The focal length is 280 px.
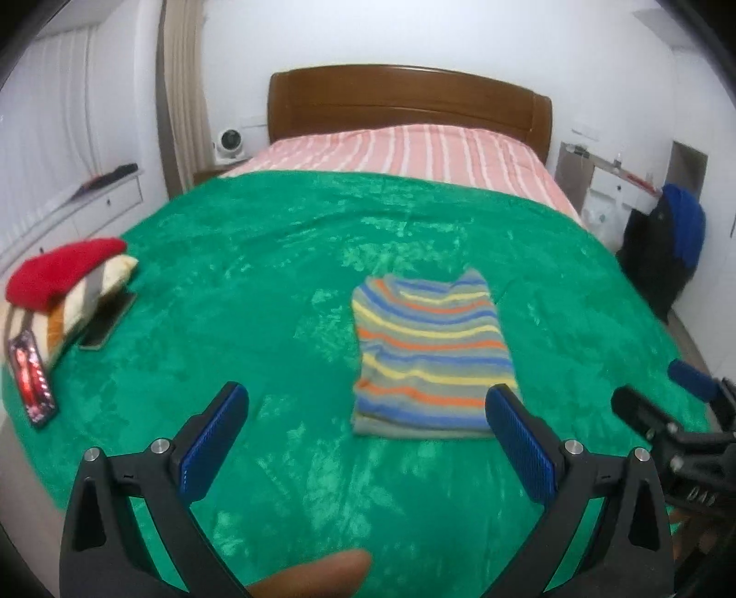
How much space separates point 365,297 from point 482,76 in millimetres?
1688

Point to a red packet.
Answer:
(32, 377)

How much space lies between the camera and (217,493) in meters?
0.184

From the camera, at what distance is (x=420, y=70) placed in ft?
3.978

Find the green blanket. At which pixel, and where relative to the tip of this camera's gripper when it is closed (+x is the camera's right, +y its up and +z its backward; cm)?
[258,295], offset (-16.0, 4.6, -27.4)

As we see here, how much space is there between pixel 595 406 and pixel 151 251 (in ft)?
2.870

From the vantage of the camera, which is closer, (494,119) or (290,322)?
(290,322)

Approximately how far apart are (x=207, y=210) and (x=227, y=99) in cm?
167.1

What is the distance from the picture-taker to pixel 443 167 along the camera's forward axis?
1.135 m

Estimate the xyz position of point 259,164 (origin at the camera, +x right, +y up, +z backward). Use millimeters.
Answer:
(-503, 659, -1173)

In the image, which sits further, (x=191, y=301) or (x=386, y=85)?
(x=386, y=85)

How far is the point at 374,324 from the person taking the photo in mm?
363

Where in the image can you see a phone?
[106, 322]

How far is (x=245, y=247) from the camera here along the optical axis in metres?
0.512

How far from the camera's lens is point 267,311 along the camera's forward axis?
14.83 inches

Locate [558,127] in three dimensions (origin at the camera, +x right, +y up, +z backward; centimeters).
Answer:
(127.1, 114.6, -124.9)

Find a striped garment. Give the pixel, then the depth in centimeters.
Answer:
(428, 357), 32.0 centimeters

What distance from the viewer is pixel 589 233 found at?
722mm

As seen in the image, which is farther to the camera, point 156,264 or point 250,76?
point 250,76

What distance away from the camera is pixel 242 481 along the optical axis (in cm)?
19.8

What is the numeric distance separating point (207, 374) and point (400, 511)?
0.833 ft
